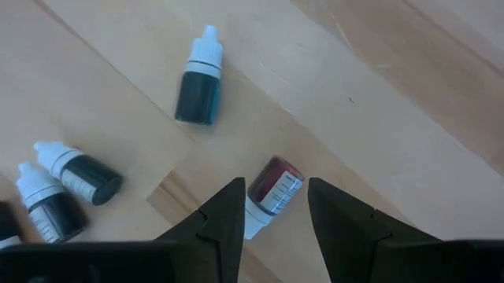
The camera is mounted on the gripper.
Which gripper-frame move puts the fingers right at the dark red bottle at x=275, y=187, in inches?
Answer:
left by 0.0, down by 0.1, forward by 0.2
